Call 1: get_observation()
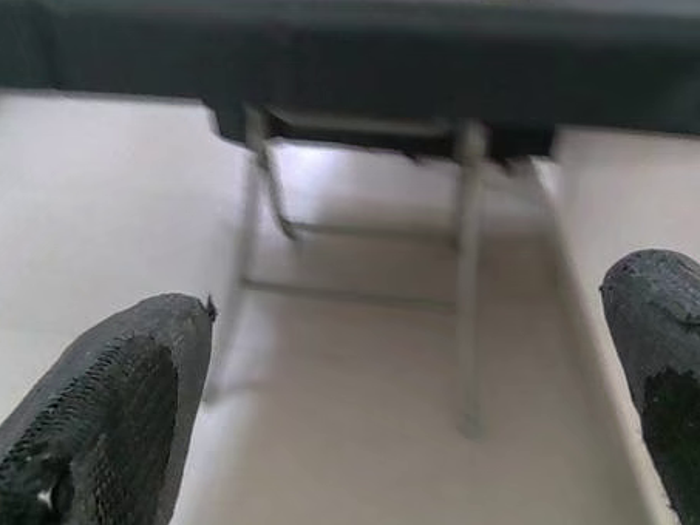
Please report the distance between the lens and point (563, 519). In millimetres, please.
Approximately 860 millimetres

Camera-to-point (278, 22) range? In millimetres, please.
Approximately 544 millimetres

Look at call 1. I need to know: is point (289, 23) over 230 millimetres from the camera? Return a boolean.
True

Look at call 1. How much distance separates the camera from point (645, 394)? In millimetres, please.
Approximately 86 millimetres

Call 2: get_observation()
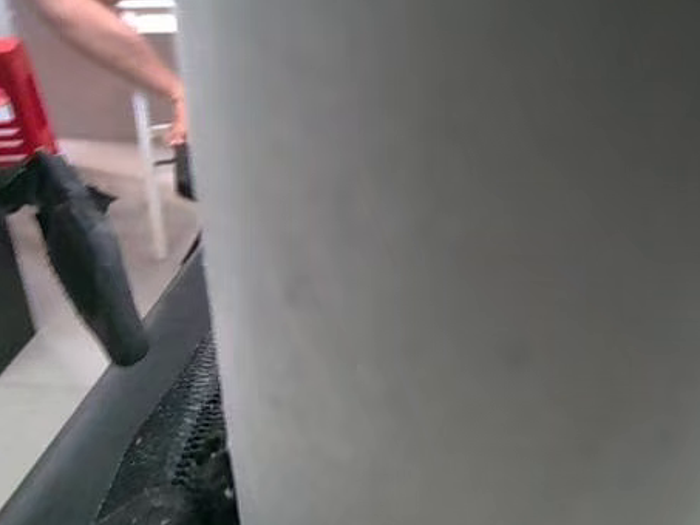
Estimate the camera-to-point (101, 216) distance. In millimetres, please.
Approximately 190 millimetres

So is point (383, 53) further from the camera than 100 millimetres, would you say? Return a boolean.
False

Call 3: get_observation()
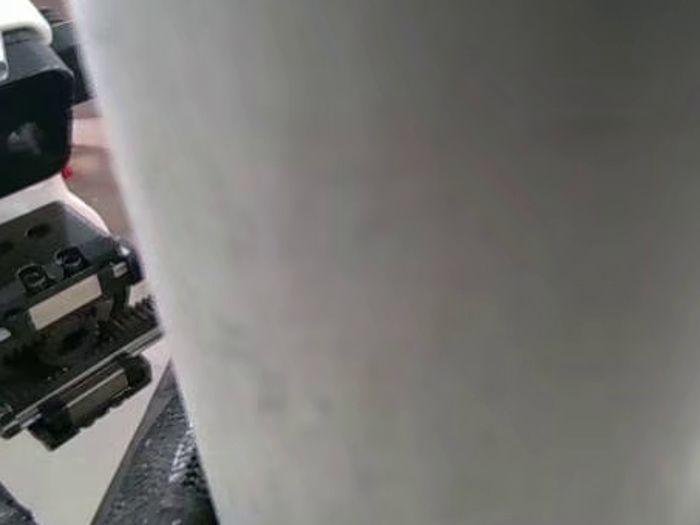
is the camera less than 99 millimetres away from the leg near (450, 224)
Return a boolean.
True

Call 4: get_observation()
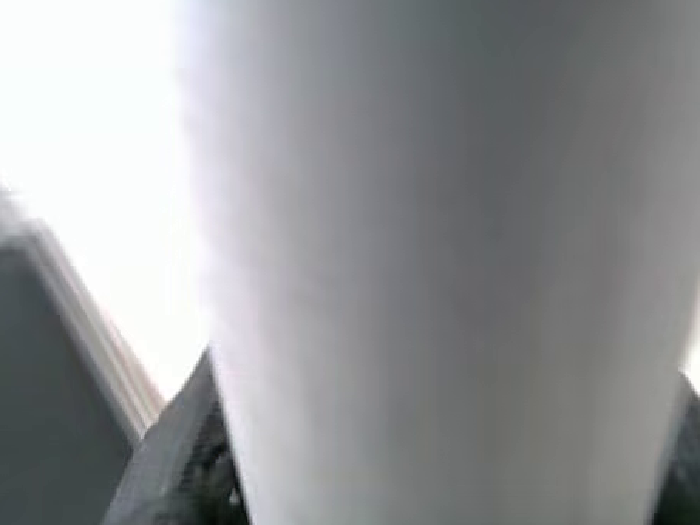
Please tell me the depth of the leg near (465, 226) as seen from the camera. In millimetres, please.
Approximately 48 millimetres

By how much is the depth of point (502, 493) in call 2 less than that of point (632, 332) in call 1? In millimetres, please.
33 millimetres

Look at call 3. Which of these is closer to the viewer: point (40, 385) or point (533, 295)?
Point (533, 295)

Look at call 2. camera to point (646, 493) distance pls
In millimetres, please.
Approximately 57 millimetres

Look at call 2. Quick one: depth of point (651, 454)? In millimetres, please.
Approximately 54 millimetres

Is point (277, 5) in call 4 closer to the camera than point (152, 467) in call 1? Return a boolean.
True

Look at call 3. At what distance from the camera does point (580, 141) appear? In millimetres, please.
Approximately 43 millimetres

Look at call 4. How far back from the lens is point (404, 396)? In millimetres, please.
Approximately 56 millimetres

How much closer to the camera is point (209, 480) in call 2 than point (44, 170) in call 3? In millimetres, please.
89 millimetres

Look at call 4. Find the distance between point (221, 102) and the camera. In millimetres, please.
Approximately 49 millimetres

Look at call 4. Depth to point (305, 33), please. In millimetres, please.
Approximately 44 millimetres

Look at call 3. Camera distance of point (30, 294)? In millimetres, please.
Approximately 144 millimetres

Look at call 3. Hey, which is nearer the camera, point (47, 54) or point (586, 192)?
Point (586, 192)

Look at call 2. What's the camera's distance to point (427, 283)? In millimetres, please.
Approximately 48 millimetres

